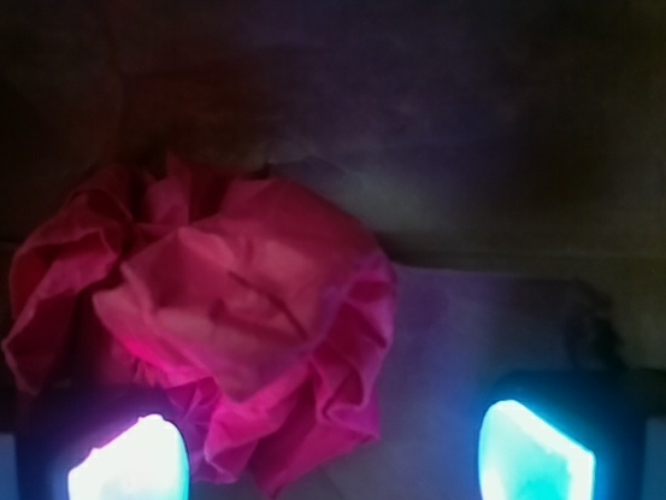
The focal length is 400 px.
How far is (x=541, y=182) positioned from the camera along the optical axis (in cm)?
9.6

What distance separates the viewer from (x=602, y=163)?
3.75 inches

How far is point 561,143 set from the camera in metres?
0.10

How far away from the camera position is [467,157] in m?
0.10

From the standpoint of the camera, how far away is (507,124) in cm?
9.6

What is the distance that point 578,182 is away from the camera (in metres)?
0.10

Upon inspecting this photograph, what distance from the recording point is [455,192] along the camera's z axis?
97 mm

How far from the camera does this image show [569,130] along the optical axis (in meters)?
0.10
